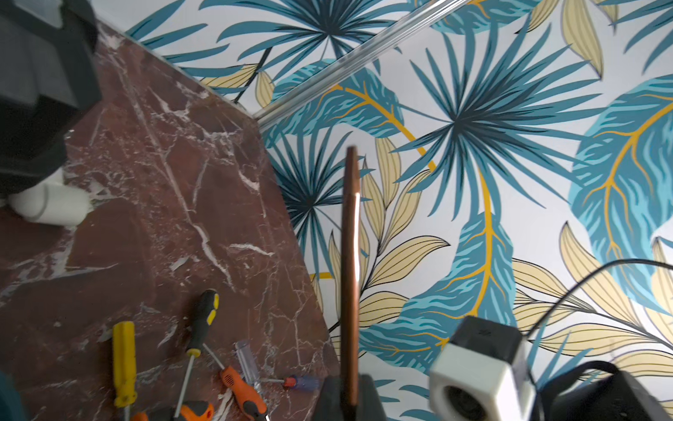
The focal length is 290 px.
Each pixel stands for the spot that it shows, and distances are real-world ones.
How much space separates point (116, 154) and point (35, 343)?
0.694 ft

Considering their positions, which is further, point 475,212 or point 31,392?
point 475,212

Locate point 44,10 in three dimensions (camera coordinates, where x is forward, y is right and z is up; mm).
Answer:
(146, -139, 89)

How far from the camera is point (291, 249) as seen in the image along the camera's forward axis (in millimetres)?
675

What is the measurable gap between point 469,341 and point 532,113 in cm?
66.2

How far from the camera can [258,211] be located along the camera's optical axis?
0.609 meters

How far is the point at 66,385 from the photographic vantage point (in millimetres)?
234

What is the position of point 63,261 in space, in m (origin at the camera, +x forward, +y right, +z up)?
(0.269, -0.248, -0.044)

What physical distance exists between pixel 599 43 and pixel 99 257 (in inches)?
36.06

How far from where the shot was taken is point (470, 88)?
2.206 ft

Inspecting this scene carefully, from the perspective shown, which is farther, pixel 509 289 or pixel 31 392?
pixel 509 289

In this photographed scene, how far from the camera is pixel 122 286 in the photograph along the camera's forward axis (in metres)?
0.305

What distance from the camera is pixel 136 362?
28.8cm

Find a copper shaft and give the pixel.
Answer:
[352, 256]

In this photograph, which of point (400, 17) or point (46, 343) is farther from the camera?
point (400, 17)

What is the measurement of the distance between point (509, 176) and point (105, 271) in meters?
0.715

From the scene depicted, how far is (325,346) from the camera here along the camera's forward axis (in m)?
0.638

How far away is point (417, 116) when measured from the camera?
0.708 metres
